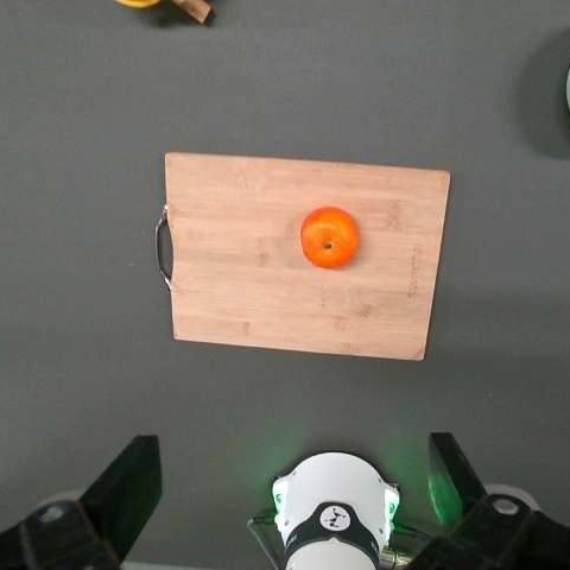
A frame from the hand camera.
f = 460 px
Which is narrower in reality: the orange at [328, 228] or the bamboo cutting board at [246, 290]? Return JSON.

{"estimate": "orange"}

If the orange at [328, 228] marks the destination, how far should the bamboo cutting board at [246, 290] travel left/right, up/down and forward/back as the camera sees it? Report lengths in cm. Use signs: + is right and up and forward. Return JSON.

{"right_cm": 10.2, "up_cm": 6.6, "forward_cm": -8.4}

